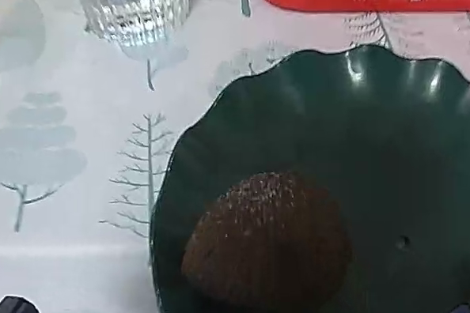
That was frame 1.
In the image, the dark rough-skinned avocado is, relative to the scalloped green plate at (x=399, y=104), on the left.
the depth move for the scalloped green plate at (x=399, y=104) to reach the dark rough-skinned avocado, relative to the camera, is closer
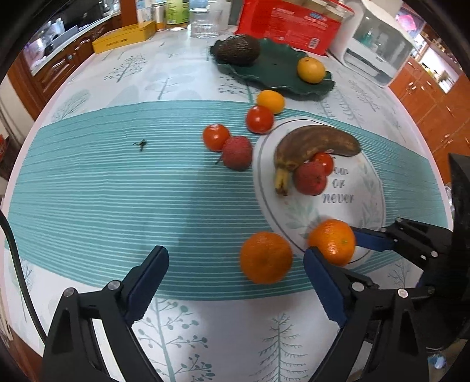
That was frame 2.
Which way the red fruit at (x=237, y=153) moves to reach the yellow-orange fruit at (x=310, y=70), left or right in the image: right.
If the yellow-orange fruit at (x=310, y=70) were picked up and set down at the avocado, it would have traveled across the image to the left.
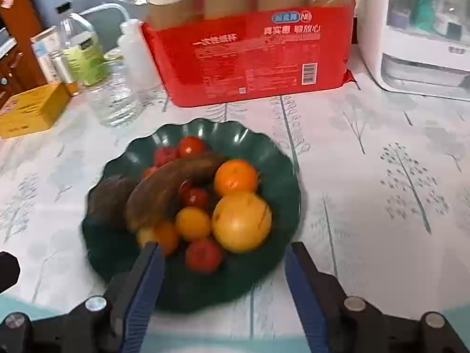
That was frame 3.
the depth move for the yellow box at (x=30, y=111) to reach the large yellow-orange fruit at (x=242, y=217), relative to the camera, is closer
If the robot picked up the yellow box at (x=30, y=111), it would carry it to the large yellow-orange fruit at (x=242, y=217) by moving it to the right in the frame.
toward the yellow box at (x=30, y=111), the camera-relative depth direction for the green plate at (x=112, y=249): farther
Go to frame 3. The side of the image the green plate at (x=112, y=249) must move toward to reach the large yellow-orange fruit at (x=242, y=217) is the right.
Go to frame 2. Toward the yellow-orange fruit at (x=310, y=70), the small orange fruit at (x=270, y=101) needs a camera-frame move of 86 millimeters right, 102 millimeters up and 35 millimeters forward.
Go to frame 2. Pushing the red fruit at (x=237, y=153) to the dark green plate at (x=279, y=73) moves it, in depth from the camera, farther
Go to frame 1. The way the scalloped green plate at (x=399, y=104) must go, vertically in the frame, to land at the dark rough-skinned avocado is down.
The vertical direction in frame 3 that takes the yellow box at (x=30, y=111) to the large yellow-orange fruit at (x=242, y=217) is down.
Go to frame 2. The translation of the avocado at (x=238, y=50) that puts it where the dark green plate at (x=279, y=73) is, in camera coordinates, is 73 millimeters right, 17 millimeters down and 39 millimeters forward.
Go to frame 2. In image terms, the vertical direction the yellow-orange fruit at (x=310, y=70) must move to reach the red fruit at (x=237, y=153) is down.
